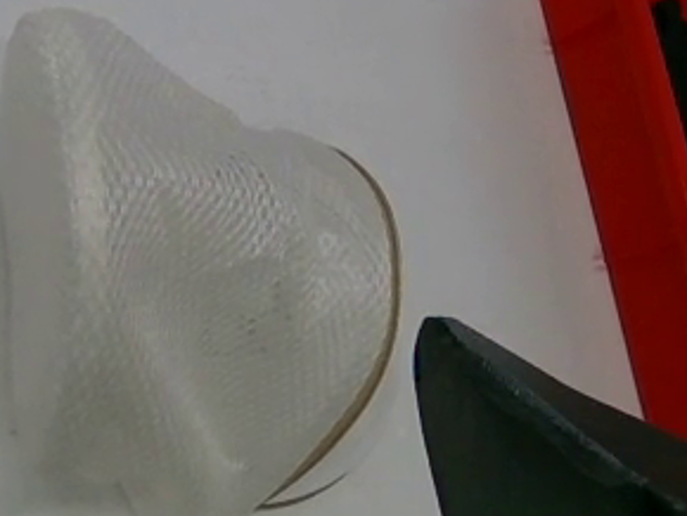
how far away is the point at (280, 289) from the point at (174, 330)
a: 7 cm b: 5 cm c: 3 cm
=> b
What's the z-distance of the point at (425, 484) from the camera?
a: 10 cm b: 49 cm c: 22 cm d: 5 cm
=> b
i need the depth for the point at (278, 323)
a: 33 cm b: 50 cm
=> a
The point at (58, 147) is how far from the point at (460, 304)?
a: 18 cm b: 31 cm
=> b
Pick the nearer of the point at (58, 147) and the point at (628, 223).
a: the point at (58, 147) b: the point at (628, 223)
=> a
